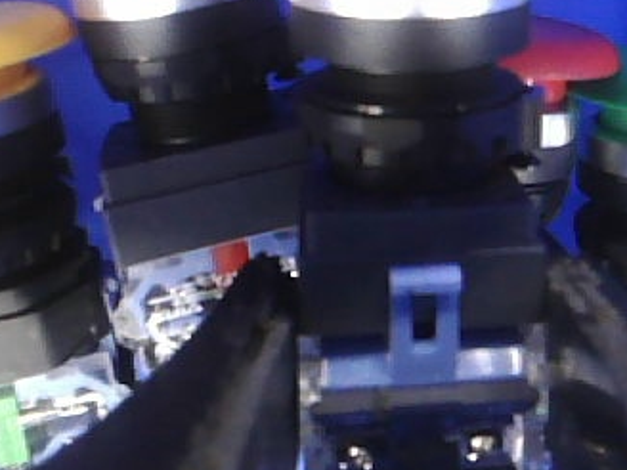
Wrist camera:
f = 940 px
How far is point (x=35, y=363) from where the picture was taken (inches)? Around 5.8 inches.
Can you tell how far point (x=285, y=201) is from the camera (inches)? Around 5.8 inches.
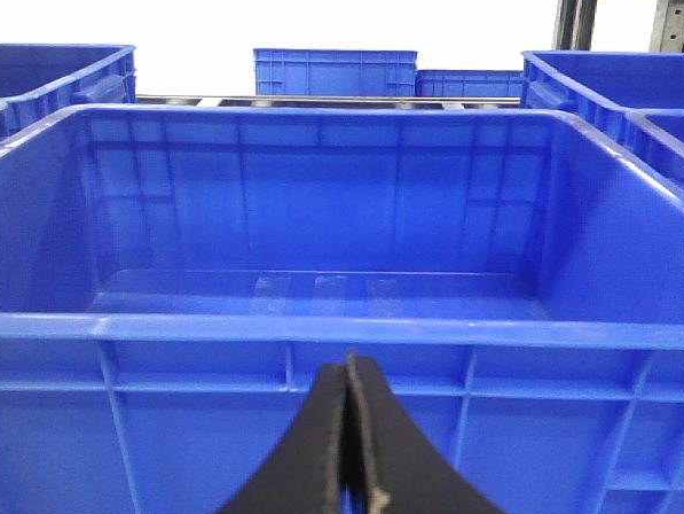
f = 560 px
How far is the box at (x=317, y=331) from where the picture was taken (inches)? Around 7.9 inches.
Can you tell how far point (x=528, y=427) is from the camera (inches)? Around 8.9 inches.
